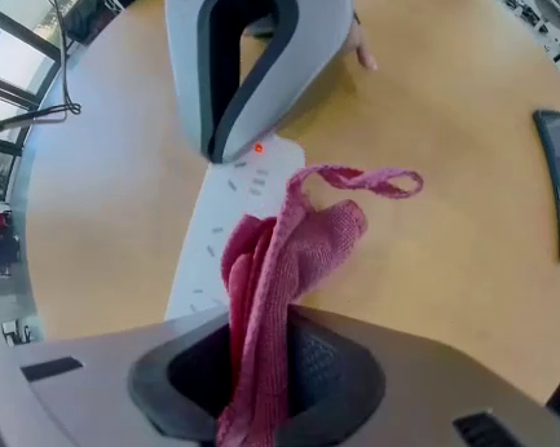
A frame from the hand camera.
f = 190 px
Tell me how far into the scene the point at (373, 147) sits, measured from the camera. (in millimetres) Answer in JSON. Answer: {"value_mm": 120}
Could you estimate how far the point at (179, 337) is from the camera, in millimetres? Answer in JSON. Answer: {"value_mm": 62}
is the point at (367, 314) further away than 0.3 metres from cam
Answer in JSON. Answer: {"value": false}
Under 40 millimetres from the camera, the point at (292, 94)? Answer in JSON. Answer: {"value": false}
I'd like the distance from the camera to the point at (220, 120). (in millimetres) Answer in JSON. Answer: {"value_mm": 75}
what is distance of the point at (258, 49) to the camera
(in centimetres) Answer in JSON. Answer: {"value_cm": 12.8}
